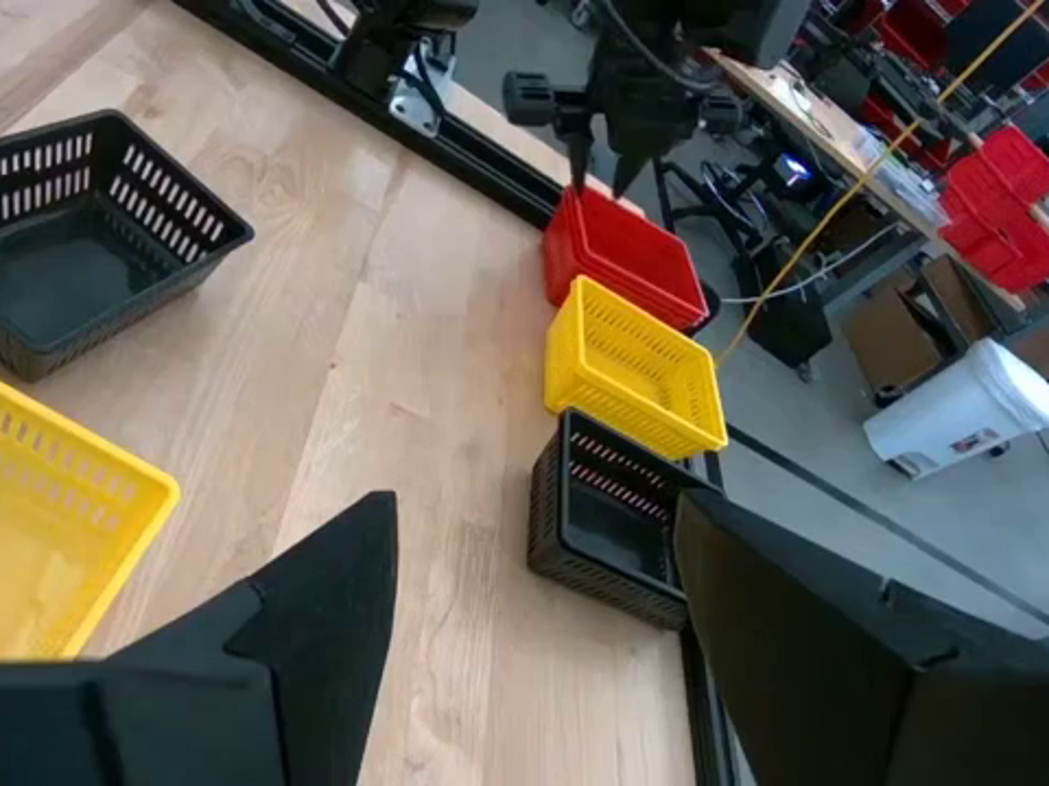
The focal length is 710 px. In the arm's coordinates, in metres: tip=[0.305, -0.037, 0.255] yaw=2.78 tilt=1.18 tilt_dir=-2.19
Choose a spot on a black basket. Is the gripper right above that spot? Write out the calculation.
Black basket: pixel (51, 230)
Going straight down, the gripper lands: below the image
Error right in the image ≈ -0.141 m
Error up in the image ≈ 0.278 m
Image right, in the arm's axes = (cos(yaw), sin(yaw)) = (cos(2.78), sin(2.78)) = (-0.935, 0.354)
Image up, in the arm's axes = (-sin(yaw), cos(yaw)) = (-0.354, -0.935)
Move = error right · image right + error up · image up = -0.141 · (-0.935, 0.354) + 0.278 · (-0.354, -0.935) = (0.033, -0.310) m
Target = tip + move = (0.305, -0.037) + (0.033, -0.310) = (0.338, -0.347) m
Length of the move = √(0.033² + (-0.310)²) = 0.312 m
Lined up (within 0.02 m)? 0.312 ≥ 0.02, so no
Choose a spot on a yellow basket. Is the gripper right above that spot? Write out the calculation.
Yellow basket: pixel (656, 411)
Going straight down, the gripper lands: below the image
Error right in the image ≈ 0.273 m
Error up in the image ≈ 0.297 m
Image right, in the arm's axes = (cos(yaw), sin(yaw)) = (cos(2.78), sin(2.78)) = (-0.935, 0.354)
Image up, in the arm's axes = (-sin(yaw), cos(yaw)) = (-0.354, -0.935)
Move = error right · image right + error up · image up = 0.273 · (-0.935, 0.354) + 0.297 · (-0.354, -0.935) = (-0.360, -0.181) m
Target = tip + move = (0.305, -0.037) + (-0.360, -0.181) = (-0.055, -0.218) m
Length of the move = √((-0.360)² + (-0.181)²) = 0.403 m
Lined up (within 0.02 m)? 0.403 ≥ 0.02, so no
